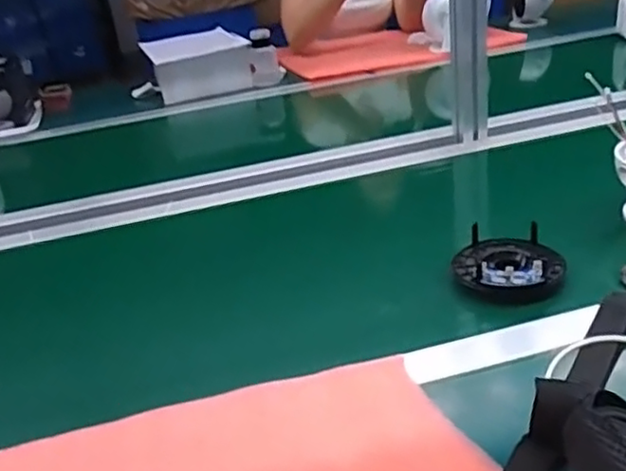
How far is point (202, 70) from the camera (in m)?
1.415
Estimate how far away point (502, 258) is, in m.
0.611
